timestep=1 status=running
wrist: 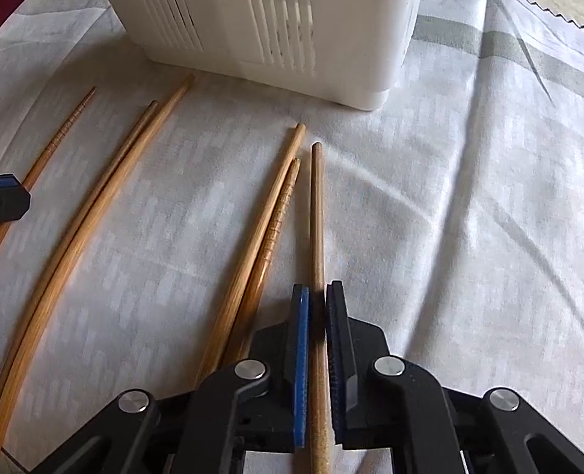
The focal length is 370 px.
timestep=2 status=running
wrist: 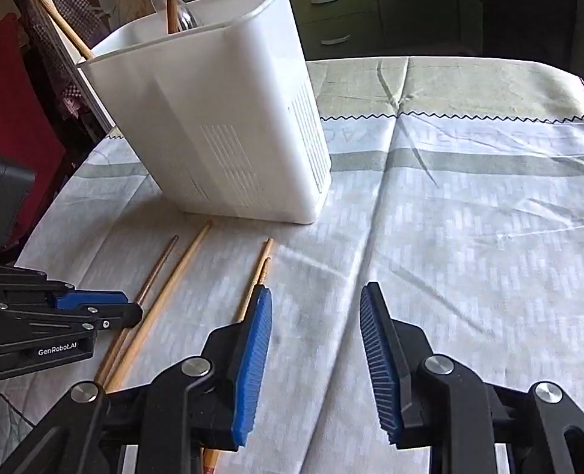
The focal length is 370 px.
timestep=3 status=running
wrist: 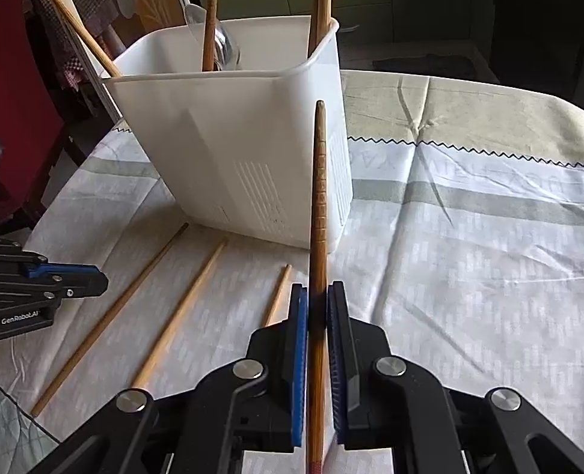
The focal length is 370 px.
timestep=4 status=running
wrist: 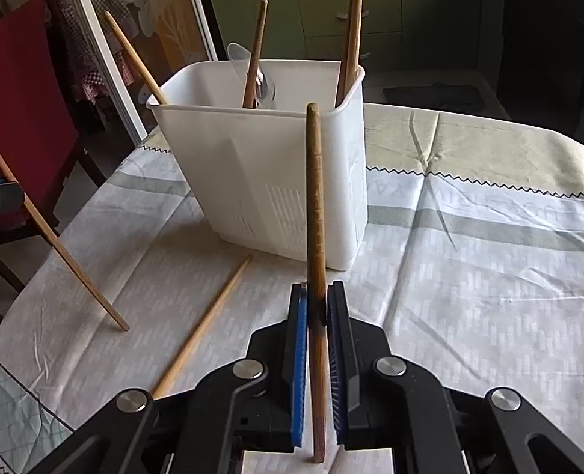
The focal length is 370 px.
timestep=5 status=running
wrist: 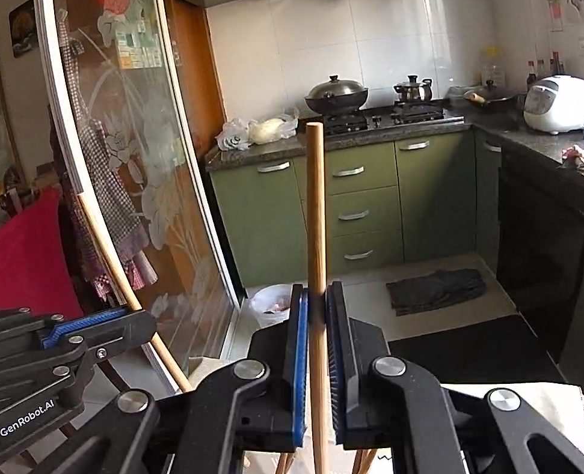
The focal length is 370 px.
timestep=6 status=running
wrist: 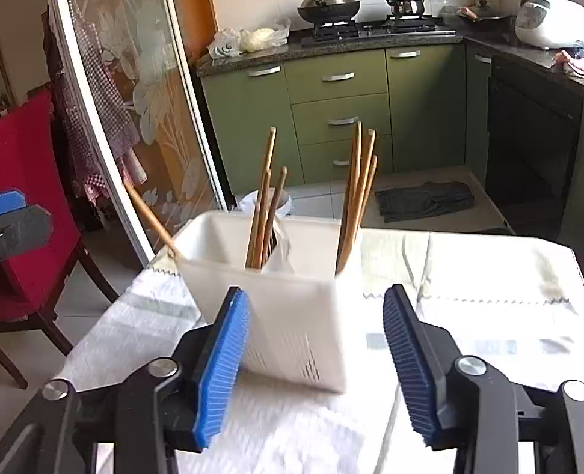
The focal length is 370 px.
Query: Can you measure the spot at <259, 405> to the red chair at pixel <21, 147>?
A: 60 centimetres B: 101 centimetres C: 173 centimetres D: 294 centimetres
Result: B
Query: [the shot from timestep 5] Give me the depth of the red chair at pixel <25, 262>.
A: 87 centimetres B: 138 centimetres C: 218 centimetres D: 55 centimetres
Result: A
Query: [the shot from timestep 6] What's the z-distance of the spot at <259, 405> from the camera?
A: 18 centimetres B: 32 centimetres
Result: B
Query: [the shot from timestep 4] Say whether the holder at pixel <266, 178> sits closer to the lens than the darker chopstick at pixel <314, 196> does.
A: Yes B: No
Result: B
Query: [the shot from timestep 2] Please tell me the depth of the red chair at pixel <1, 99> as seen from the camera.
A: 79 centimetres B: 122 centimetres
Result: A
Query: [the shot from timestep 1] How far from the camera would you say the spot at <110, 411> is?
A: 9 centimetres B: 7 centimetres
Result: B
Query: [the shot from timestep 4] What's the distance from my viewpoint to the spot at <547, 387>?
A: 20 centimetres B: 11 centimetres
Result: A
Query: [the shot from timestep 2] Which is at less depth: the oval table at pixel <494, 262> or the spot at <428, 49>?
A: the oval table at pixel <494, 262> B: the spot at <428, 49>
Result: A
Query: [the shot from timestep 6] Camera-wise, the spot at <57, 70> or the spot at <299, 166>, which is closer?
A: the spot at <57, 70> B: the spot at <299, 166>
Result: A
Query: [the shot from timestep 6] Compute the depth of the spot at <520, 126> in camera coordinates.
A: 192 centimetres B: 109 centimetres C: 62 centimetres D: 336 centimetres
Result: B
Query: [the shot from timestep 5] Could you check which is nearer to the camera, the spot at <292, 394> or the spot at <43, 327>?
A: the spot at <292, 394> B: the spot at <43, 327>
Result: A
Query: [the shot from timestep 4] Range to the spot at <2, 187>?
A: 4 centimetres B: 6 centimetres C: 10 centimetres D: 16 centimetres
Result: D
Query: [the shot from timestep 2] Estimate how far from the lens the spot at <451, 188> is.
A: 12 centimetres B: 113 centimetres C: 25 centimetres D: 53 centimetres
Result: C
